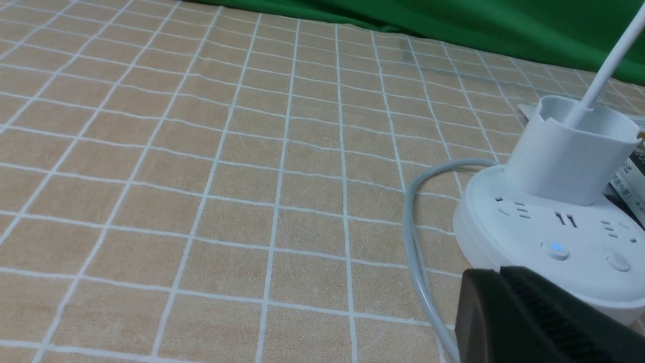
Need the closer of the blue-lit button at (556, 247) and the spot at pixel (207, 163) to the camera. Use a full sentence.
=> Weighing the blue-lit button at (556, 247) against the spot at pixel (207, 163) for camera distance, the nearer is the blue-lit button at (556, 247).
Is the spot at pixel (371, 292) nearer to the camera than the spot at pixel (406, 181), or the other way round? Use a full sentence.
=> Of the spot at pixel (371, 292) and the spot at pixel (406, 181), the one nearer the lens is the spot at pixel (371, 292).
More than 170 millimeters between the camera and the spot at pixel (249, 174)? Write 1 for yes and 0 for no.
=> 1
How much farther than the spot at pixel (580, 346) is the spot at pixel (53, 249) from the camera? Use a full sentence.
=> Depth-wise, the spot at pixel (53, 249) exceeds the spot at pixel (580, 346) by 176 millimeters.
distance from camera to the spot at pixel (160, 137)? Use a full sentence.
=> From the lens, the spot at pixel (160, 137) is about 360 millimeters away.
Distance from the blue-lit button at (556, 247) to the spot at pixel (53, 249)? Use a full sentence.
=> Measured in 3D, the distance from the spot at pixel (53, 249) to the blue-lit button at (556, 247) is 297 millimeters.
